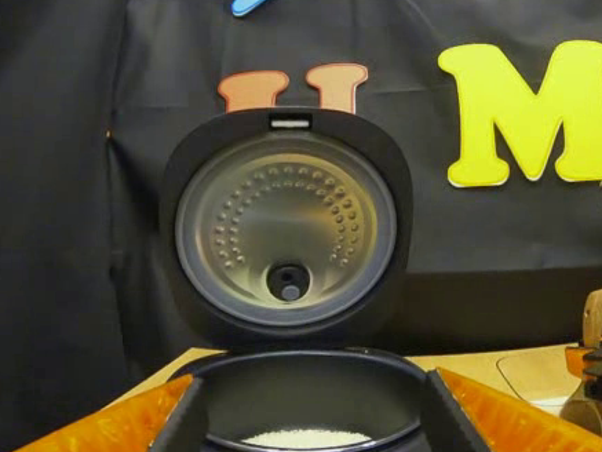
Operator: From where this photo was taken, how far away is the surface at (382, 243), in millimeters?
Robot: 391 millimeters
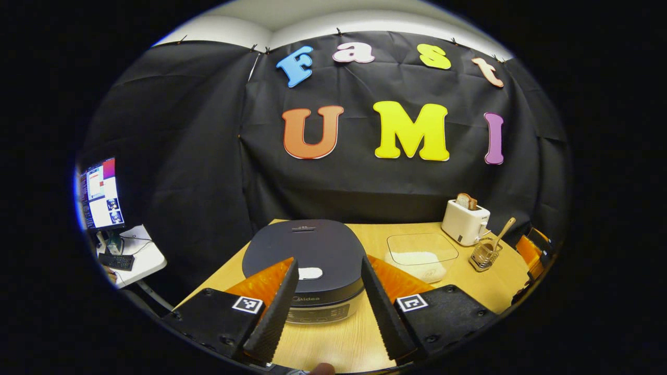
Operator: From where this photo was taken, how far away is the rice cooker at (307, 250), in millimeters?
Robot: 254 millimeters
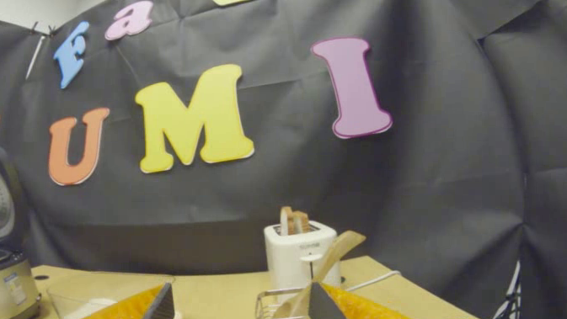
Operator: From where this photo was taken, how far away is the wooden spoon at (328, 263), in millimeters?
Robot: 340 millimeters
